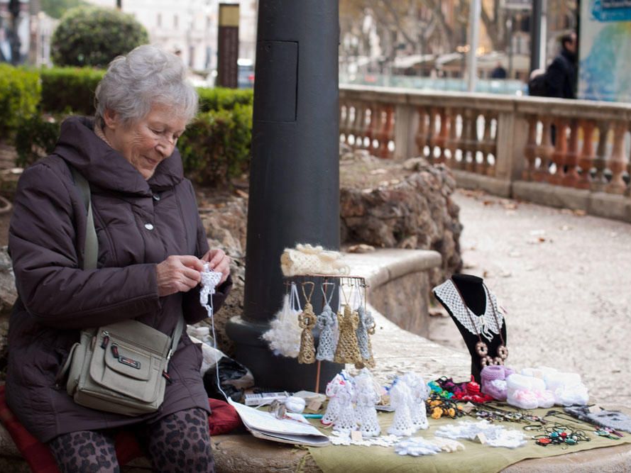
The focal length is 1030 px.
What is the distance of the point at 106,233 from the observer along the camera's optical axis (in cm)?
337

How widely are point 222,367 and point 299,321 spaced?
0.56 meters

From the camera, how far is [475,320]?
4232 millimetres

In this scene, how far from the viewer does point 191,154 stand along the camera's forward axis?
844 centimetres

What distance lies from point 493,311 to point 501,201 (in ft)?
27.8

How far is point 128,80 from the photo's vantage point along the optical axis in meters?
3.39

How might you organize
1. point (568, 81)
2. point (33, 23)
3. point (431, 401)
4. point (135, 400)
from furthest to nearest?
point (33, 23) → point (568, 81) → point (431, 401) → point (135, 400)

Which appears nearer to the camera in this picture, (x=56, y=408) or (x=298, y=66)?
(x=56, y=408)

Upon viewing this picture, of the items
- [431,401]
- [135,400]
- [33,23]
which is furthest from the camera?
[33,23]

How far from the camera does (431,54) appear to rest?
7978cm

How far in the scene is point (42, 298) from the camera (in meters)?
3.18

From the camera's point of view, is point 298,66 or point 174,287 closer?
point 174,287

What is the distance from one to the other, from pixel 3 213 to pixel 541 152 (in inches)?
287

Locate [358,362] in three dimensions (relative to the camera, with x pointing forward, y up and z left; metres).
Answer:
(3.73, -0.46, -0.16)

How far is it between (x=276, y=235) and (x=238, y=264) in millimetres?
995

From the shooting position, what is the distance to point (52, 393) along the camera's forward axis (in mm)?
3269

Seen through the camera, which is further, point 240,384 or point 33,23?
point 33,23

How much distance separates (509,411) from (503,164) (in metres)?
9.26

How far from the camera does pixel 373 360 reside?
377 cm

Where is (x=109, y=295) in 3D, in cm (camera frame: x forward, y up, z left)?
(321, -18, 64)

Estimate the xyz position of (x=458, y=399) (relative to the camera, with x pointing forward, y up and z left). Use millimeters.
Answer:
(4099, -651, -572)

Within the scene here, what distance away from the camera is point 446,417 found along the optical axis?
3.92 metres

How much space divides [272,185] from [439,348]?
4.65ft
